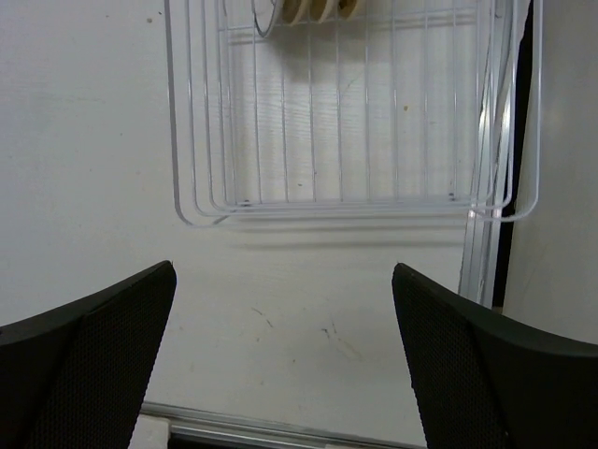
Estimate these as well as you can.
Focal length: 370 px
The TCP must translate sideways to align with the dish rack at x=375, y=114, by 90 mm to the right.
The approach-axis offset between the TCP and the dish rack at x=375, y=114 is 278 mm.
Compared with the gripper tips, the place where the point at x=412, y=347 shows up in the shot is lower.
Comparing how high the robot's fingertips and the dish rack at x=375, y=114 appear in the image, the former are lower.
